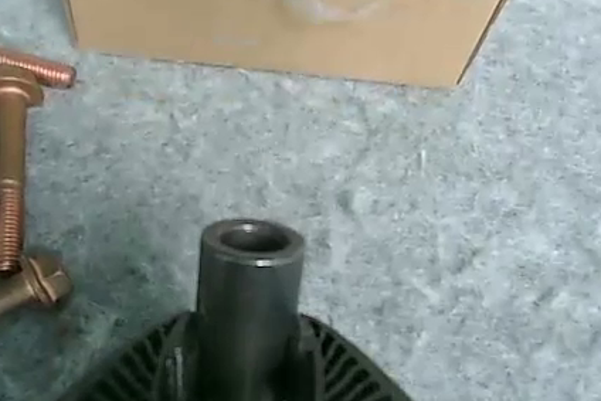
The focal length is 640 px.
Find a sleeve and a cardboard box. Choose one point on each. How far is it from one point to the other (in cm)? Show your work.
Sleeve: pixel (248, 275), depth ≈ 11.4 cm
Cardboard box: pixel (272, 10), depth ≈ 22.7 cm
Offset in the image plane ≈ 8.3 cm
Depth offset = 22.7 − 11.4 = 11.3 cm
Distance = √(offset in the image plane² + depth offset²) = √(8.3² + 11.3²) = 14.0 cm
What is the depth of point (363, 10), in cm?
22.6
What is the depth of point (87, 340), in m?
0.190
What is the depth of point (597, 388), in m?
0.201
